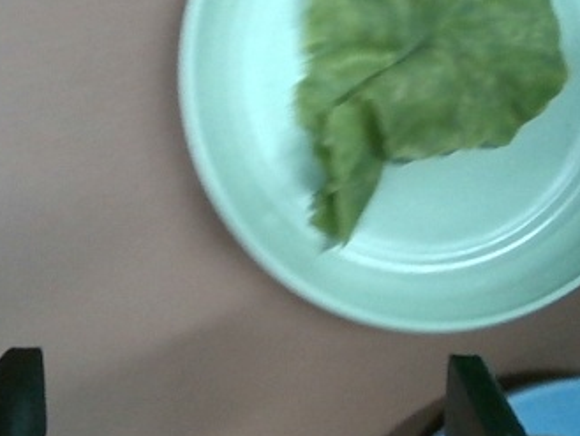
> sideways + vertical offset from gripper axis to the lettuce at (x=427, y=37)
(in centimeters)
6.4 to the right, then 8.8 up
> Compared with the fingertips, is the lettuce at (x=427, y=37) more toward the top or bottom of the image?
Top.
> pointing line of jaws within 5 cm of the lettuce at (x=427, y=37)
No.
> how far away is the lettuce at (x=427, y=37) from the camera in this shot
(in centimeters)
26.9
